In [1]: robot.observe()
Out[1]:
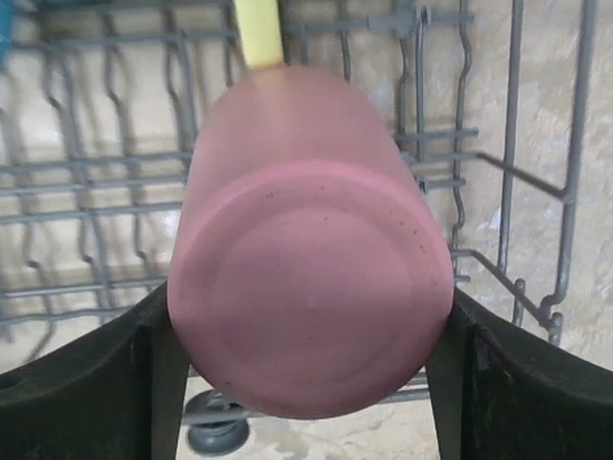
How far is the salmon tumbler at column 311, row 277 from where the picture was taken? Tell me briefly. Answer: 0.107 m from the camera.
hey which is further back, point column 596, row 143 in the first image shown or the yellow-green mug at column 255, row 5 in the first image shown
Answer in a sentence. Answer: That would be point column 596, row 143 in the first image shown.
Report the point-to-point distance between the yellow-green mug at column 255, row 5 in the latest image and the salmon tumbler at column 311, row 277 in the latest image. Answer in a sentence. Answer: I'd say 0.118 m.
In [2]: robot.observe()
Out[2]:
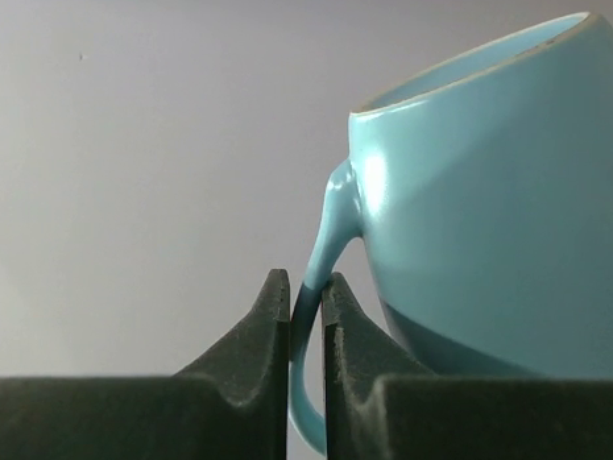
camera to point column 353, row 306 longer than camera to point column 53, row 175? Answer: no
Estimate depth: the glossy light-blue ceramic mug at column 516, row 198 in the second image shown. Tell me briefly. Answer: 0.110 m, roughly.
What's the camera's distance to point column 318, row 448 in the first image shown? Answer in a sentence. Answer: Point column 318, row 448 in the first image shown sits about 0.349 m away.
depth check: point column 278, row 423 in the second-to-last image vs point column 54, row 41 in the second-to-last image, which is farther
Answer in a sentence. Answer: Point column 278, row 423 in the second-to-last image is more distant.
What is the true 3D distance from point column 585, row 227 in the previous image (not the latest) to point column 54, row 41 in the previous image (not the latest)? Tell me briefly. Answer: Around 0.307 m, point to point.
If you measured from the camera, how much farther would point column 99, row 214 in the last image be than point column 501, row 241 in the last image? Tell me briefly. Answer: About 0.455 m further away.
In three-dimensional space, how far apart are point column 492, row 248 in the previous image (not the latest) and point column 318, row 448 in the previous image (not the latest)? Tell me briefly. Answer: ~0.176 m
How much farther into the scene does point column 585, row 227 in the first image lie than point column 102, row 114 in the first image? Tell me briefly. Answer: Looks like 0.041 m.
